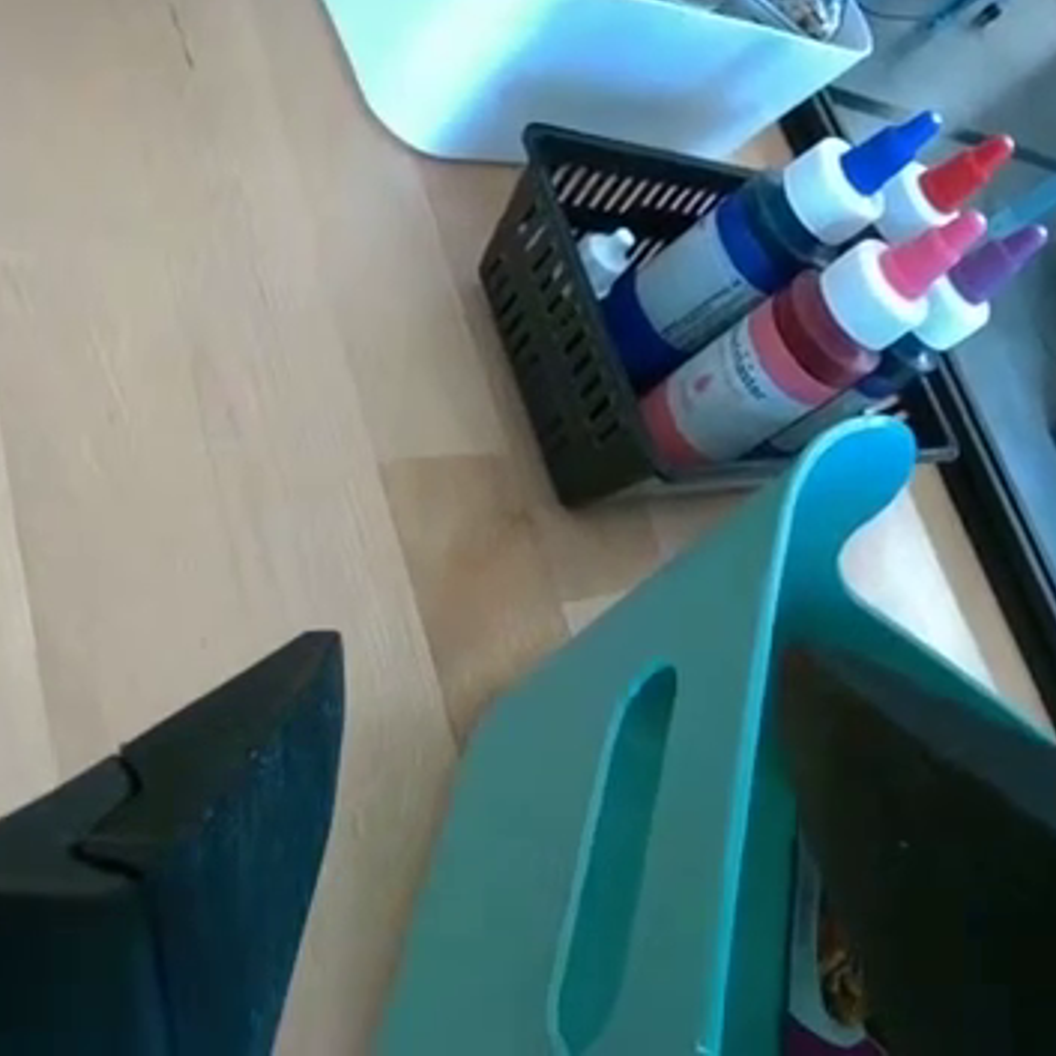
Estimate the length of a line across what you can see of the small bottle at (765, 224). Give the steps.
Physical size ~ 3.1 cm
Endpoints: (739, 188), (799, 270)
Size in the image = sqrt((799 - 739)**2 + (270 - 188)**2) = 102 px
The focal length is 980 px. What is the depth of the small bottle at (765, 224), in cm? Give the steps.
Distance = focal length * physical size / size in the image = 980 * 3.1 / 102 = 29.8 cm
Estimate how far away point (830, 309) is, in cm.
26.4
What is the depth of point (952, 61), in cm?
333.9
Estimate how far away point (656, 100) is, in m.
0.330
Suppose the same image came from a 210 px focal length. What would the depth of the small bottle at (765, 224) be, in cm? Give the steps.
Distance = focal length * physical size / size in the image = 210 * 3.1 / 102 = 6.4 cm
